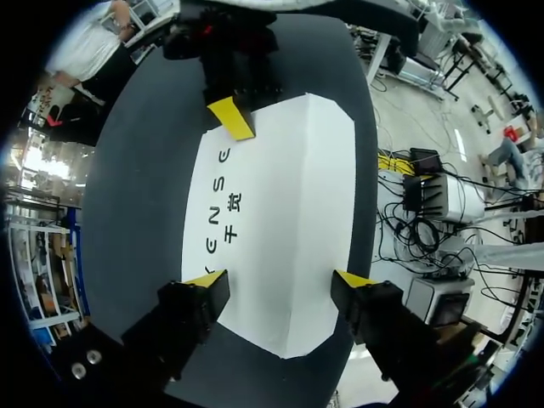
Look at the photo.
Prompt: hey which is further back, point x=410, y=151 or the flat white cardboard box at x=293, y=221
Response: Probably point x=410, y=151.

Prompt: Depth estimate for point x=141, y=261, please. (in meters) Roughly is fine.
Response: 0.23 m, roughly.

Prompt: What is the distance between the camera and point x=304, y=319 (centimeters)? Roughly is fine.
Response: Its depth is about 10 cm.

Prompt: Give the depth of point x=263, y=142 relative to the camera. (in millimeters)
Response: Approximately 132 mm.

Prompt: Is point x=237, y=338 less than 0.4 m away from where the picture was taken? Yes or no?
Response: yes

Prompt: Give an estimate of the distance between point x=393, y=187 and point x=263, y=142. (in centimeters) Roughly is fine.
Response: approx 96 cm

